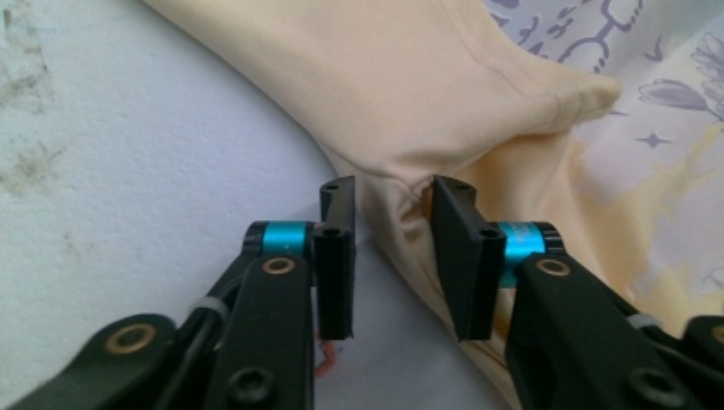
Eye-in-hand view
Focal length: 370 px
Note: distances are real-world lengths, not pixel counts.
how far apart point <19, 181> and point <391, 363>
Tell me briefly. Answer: Looks like 12.4 cm.
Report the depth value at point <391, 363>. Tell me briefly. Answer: That's 9.7 cm.
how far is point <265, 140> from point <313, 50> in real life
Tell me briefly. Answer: 3.8 cm or so.
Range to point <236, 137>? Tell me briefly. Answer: It's 12.6 cm away.
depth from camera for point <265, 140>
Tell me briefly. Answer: I'd estimate 12.7 cm.
